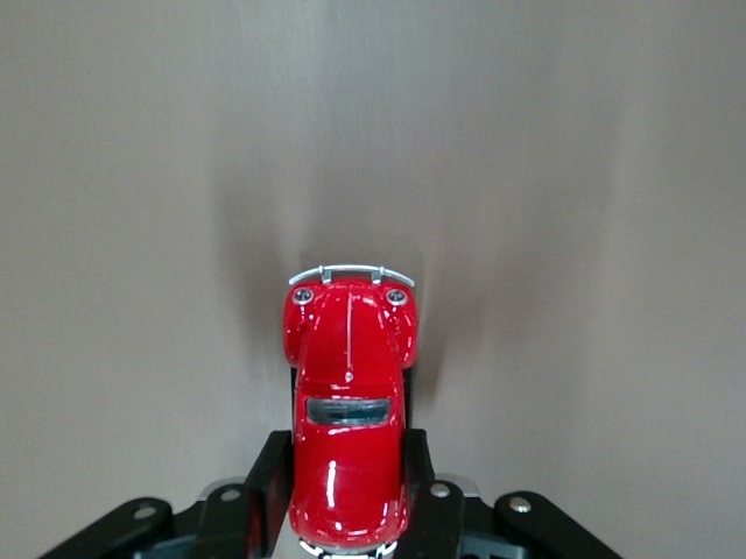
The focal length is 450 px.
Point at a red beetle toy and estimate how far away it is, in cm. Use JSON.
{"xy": [351, 323], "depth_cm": 13.9}
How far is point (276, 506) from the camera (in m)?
0.135
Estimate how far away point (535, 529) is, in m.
0.099
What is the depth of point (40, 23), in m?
0.148
